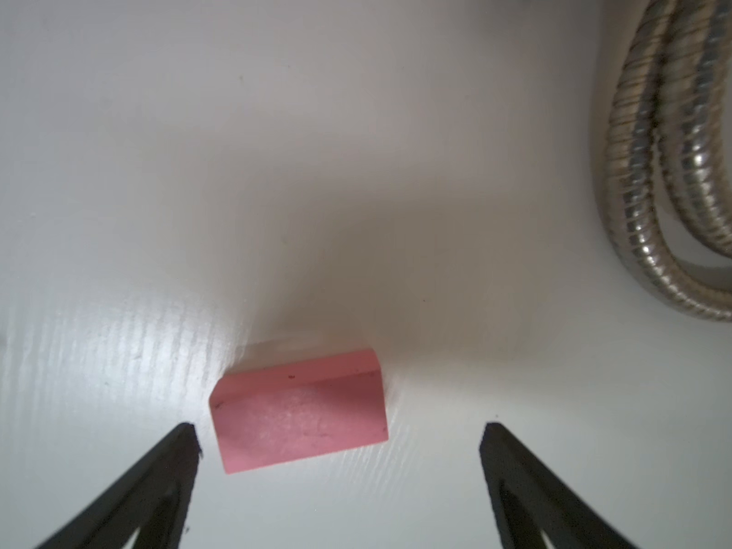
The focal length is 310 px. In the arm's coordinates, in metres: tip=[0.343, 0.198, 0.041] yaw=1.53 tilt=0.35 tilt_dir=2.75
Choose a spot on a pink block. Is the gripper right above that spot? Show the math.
Pink block: pixel (299, 411)
Where the gripper would land: (329, 421)
Offset right in the picture: about -0.011 m
Offset up in the picture: about 0.004 m
Picture right, in the arm's axes = (cos(yaw), sin(yaw)) = (cos(1.53), sin(1.53)) = (0.041, 0.999)
Picture up, in the arm's axes = (-sin(yaw), cos(yaw)) = (-0.999, 0.041)
Move = offset right * picture right + offset up * picture up = -0.011 * (0.041, 0.999) + 0.004 * (-0.999, 0.041) = (-0.004, -0.011) m
New position = tip + move = (0.343, 0.198) + (-0.004, -0.011) = (0.339, 0.187) m
Length of the move = sqrt((-0.004)^2 + (-0.011)^2) = 0.012 m
Lined up (within 0.02 m)? 0.012 < 0.02, so yes
